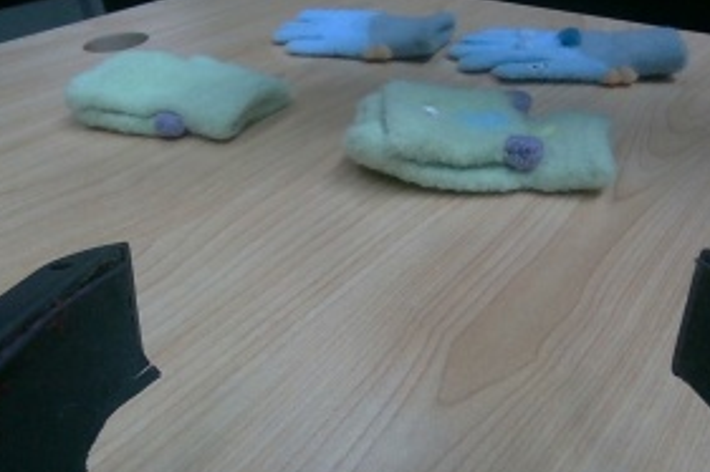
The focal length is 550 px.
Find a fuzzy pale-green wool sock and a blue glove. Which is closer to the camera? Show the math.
Fuzzy pale-green wool sock: at (160, 94), depth ≈ 29.3 cm
Blue glove: at (347, 34), depth ≈ 38.6 cm
Depths: 29.3 < 38.6
Closer to the camera: fuzzy pale-green wool sock
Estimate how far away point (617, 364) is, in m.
0.160
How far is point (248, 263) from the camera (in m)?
0.204
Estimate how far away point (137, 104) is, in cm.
28.8
